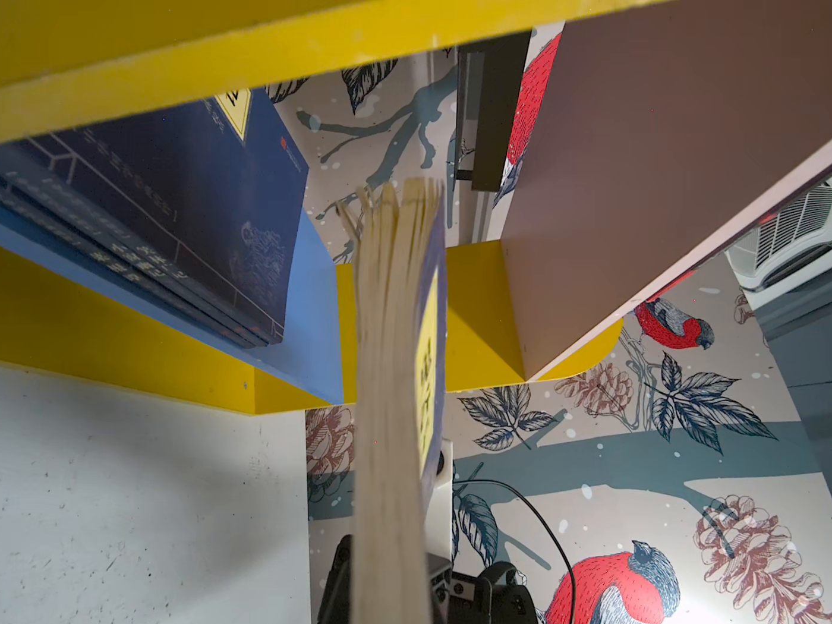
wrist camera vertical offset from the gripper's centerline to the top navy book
Nudge it 2.7 inches up.
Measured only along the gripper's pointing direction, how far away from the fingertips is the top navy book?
Around 4.7 inches to go.
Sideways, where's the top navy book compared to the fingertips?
Best guess: 3.2 inches left.
